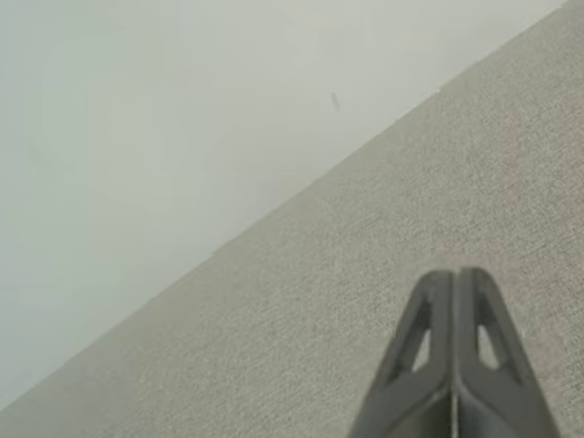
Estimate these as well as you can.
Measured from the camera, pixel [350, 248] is 35 centimetres away.
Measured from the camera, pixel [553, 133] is 28 centimetres away.
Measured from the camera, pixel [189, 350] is 41 centimetres away.
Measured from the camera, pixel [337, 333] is 29 centimetres away.
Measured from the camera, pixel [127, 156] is 72 centimetres away.
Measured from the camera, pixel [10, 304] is 83 centimetres away.
